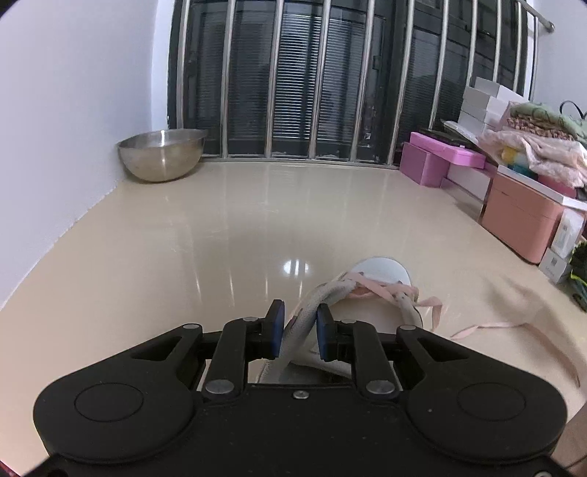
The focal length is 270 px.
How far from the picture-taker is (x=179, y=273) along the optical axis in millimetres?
306

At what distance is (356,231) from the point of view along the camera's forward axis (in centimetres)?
43.4

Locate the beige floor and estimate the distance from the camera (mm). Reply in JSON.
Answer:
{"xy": [219, 235], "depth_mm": 391}

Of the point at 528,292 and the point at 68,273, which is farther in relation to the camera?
the point at 528,292

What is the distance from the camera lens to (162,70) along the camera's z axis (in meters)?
0.636

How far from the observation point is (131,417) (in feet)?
0.137

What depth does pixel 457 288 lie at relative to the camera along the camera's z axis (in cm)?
32.0

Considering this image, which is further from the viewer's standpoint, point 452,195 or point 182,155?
point 452,195

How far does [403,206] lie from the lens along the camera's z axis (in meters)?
0.551

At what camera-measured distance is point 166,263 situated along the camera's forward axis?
320 mm

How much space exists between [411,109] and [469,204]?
368 mm

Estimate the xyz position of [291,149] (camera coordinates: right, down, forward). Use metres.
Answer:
(-0.030, -0.274, 0.786)

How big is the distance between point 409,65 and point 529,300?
0.743 m

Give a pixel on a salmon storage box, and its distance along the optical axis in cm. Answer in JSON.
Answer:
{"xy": [521, 220], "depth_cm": 39.9}

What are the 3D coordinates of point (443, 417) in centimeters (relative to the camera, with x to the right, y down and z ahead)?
(3.1, 3.9, 4.5)

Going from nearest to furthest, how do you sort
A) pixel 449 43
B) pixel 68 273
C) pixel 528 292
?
pixel 68 273 < pixel 528 292 < pixel 449 43

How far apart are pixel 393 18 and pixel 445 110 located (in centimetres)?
35.5

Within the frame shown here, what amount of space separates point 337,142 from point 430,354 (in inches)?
31.65

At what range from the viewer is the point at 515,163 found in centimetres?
43.9

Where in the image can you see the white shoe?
[381, 273]
